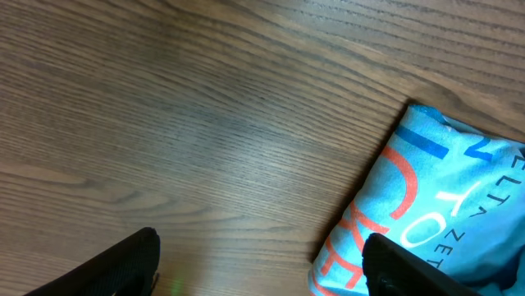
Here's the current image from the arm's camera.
[request] Tell me if the tool tip is pointed at the blue cloth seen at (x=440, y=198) with no more than 5 centimeters of miss.
A) Yes B) No
[reply] B)
[request] How much further along its pointing direction must the tool tip go to reach the level of the blue cloth?
A) 14 centimeters B) 5 centimeters C) 8 centimeters
[reply] C)
